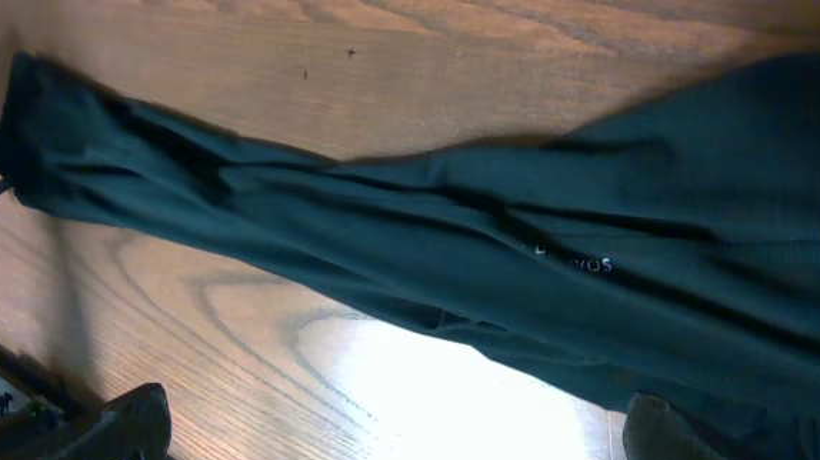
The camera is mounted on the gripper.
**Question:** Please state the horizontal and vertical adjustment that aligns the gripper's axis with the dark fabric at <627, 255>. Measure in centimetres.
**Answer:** Right 11.5 cm / down 2.5 cm.

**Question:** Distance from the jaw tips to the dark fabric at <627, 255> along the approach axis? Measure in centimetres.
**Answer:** 13.9 cm.

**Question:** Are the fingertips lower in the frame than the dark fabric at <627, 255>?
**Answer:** Yes.

